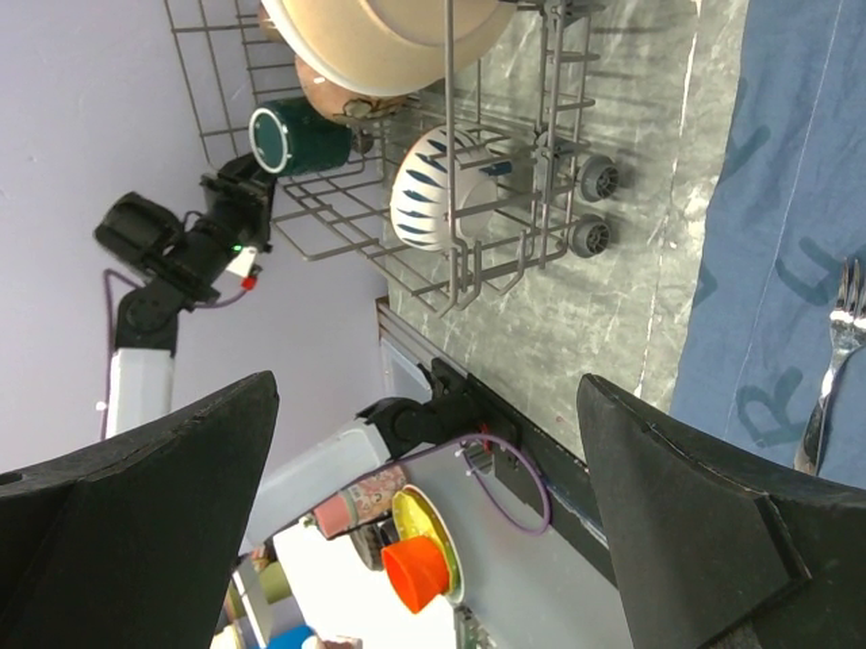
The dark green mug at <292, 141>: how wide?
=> 109 millimeters
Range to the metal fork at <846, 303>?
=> 295 millimeters
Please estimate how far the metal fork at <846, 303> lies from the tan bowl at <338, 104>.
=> 444 millimeters
